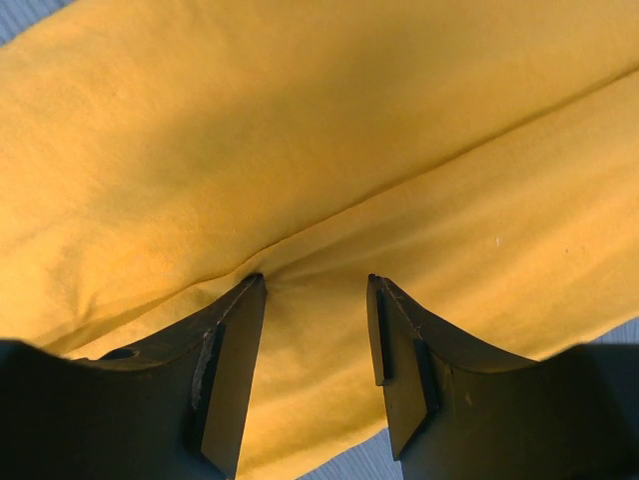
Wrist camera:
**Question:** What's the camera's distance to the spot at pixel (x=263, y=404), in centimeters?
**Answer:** 17.1 cm

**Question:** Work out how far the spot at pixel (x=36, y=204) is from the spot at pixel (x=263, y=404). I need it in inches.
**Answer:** 4.6 in

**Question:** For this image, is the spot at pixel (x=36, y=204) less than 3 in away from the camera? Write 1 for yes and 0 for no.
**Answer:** 0

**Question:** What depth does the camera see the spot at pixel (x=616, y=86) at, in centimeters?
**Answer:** 14.0 cm

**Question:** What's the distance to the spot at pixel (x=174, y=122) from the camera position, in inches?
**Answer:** 4.8 in

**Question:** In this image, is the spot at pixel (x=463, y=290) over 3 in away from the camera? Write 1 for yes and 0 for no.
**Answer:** 1

